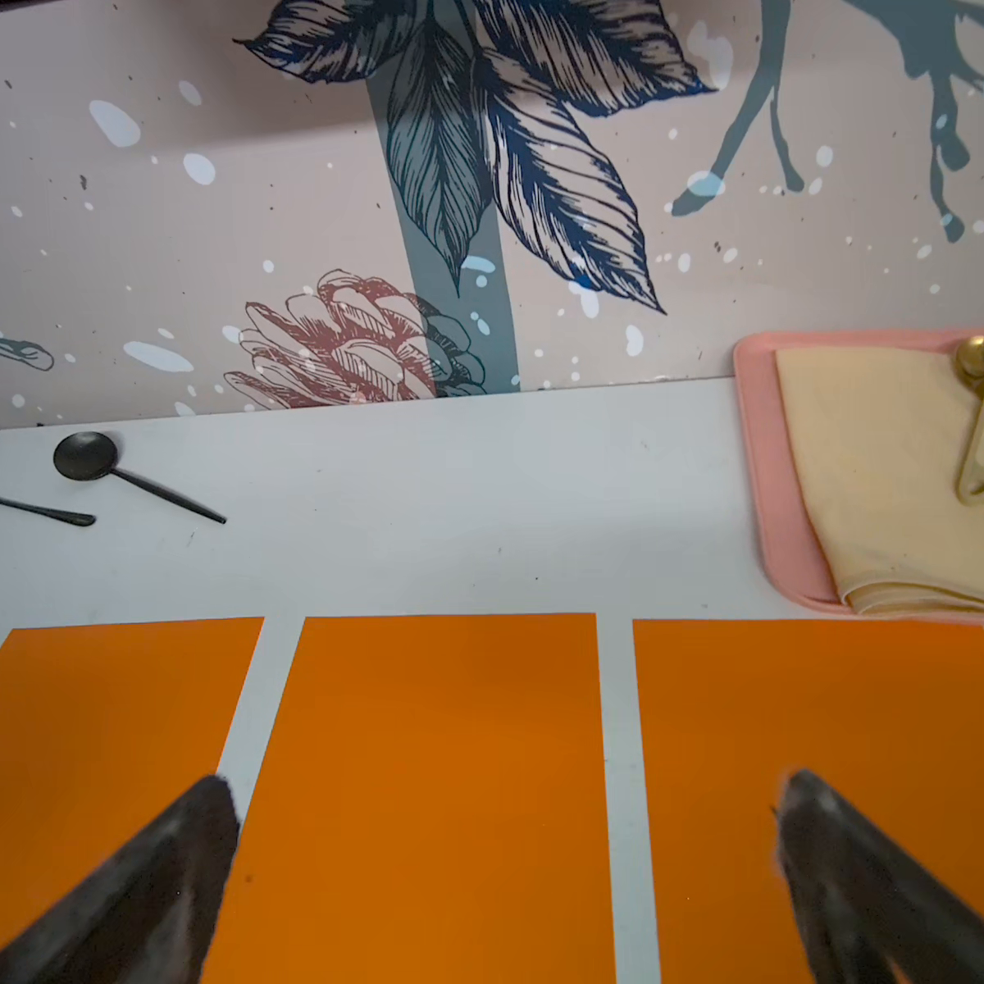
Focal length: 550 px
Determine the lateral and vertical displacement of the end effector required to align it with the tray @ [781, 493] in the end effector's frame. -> The sideways and vertical offset from the gripper's axis to the tray @ [781, 493] is 20.5 centimetres to the right and 10.0 centimetres down.
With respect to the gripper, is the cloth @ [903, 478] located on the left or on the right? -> Relative to the end effector, the cloth @ [903, 478] falls on the right.
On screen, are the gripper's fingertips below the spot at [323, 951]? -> No.
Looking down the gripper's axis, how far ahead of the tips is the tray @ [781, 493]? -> Depth-wise, along the approach, the tray @ [781, 493] lies in front of the fingers by 30.4 centimetres.
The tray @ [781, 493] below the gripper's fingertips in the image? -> No.
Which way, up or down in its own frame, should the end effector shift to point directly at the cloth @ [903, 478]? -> In the tool frame, the vertical direction toward the cloth @ [903, 478] is down.
